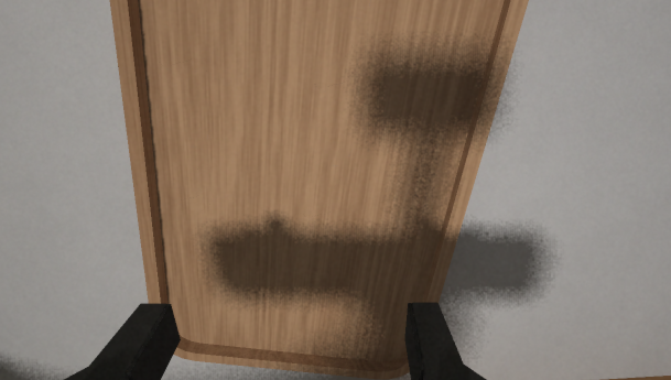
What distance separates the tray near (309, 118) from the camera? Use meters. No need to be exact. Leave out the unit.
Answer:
0.17
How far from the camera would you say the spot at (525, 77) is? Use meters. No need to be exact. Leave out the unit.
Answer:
0.16
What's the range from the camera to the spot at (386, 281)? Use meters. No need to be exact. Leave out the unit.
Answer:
0.21
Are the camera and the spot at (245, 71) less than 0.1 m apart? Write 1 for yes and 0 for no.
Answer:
0
